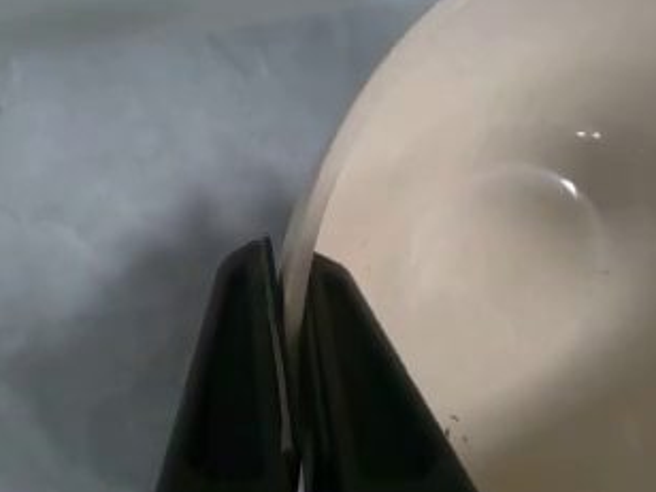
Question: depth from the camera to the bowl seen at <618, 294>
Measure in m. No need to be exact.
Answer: The bowl seen at <618, 294> sits about 0.17 meters away.

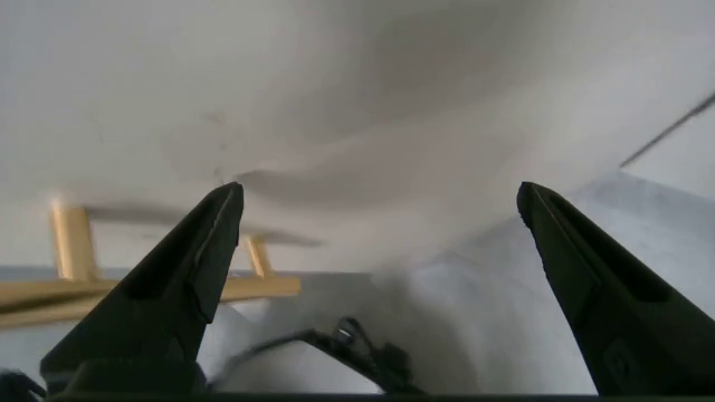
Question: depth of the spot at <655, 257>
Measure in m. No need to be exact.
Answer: The spot at <655, 257> sits about 0.63 meters away.

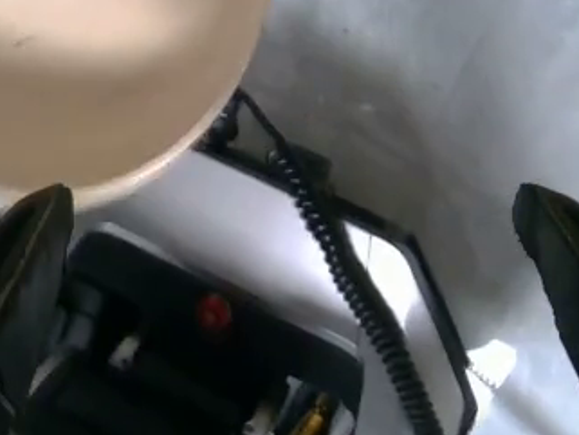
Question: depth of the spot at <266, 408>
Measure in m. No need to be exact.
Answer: The spot at <266, 408> sits about 0.53 meters away.

